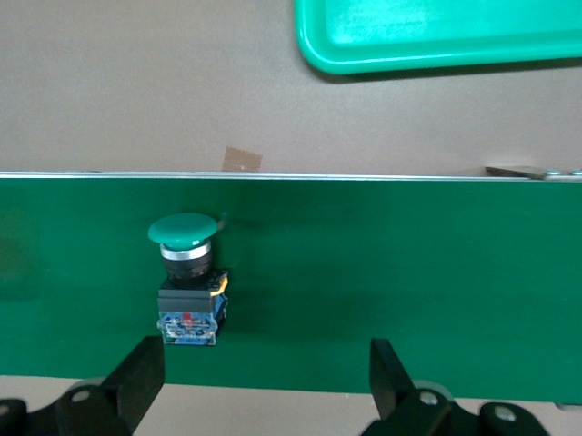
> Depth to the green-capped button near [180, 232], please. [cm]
20.2 cm, roughly.
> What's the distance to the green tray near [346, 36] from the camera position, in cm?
The green tray near [346, 36] sits about 25.3 cm away.
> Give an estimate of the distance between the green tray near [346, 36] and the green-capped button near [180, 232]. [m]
The distance is about 0.181 m.
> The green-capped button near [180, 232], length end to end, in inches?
Best guess, 1.5 in.
